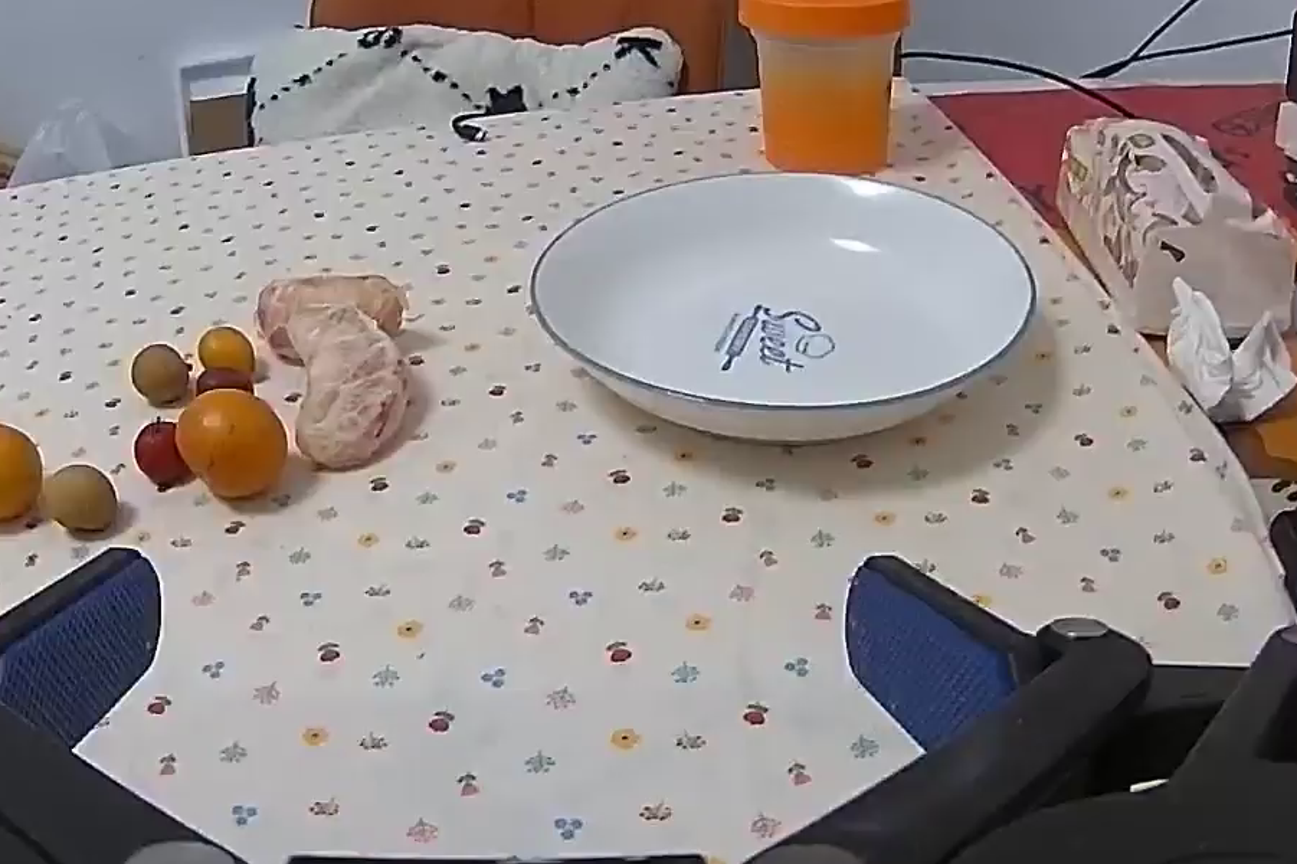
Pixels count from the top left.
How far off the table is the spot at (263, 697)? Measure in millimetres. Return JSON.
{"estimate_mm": 0}

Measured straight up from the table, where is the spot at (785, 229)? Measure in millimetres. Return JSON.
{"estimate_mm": 21}

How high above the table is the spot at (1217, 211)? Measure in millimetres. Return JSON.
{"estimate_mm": 56}

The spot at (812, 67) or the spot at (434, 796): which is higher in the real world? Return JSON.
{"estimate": "spot at (812, 67)"}

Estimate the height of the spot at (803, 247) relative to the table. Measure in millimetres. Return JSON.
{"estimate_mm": 16}

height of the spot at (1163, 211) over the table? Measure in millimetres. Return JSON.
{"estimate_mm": 54}

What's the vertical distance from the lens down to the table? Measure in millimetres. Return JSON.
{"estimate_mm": 236}

